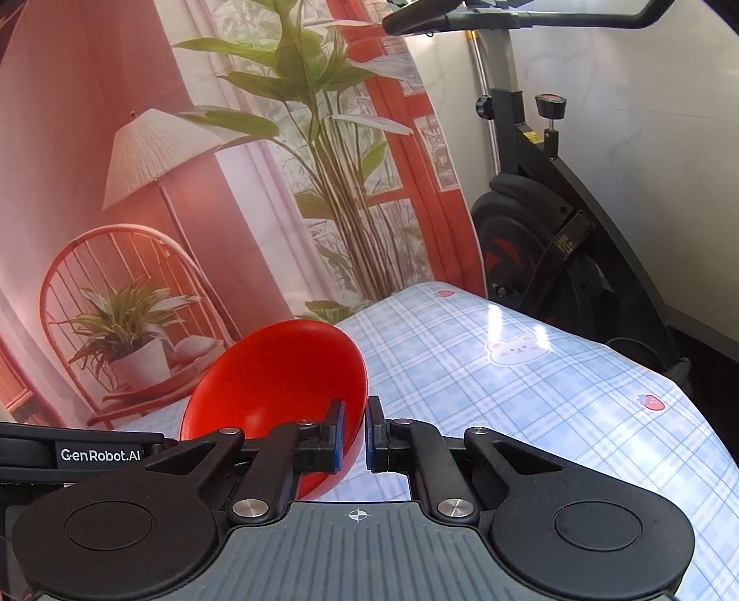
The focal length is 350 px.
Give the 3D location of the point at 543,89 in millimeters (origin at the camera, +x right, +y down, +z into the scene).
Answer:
(459, -557, 710)

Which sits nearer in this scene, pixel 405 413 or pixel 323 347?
pixel 323 347

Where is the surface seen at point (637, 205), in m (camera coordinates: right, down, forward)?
(0.622, -0.230, 0.609)

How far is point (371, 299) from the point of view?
69.3 centimetres

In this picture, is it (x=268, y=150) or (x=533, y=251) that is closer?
(x=268, y=150)

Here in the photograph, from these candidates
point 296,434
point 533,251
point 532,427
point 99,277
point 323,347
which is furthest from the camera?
point 533,251

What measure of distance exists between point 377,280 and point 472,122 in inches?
24.52

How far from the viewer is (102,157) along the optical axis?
440mm

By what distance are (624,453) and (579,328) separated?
1.498 ft

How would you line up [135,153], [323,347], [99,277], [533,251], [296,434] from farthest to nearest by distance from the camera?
1. [533,251]
2. [99,277]
3. [135,153]
4. [323,347]
5. [296,434]

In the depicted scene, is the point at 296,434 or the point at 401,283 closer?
the point at 296,434

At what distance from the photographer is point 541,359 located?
30.7 cm

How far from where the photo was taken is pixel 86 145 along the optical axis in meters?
0.42

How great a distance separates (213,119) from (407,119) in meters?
0.34

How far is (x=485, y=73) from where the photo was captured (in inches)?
32.94

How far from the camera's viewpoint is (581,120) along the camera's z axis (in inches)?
25.80

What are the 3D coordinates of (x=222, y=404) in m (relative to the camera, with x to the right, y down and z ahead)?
(-0.084, 0.059, 0.182)

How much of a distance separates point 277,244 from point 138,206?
268mm

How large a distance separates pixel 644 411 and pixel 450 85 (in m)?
0.98

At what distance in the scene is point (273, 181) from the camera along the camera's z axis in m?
0.56

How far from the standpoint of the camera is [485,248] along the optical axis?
827 millimetres

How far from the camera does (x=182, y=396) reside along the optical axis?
634 millimetres

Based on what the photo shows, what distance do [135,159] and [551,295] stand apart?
81.1 cm
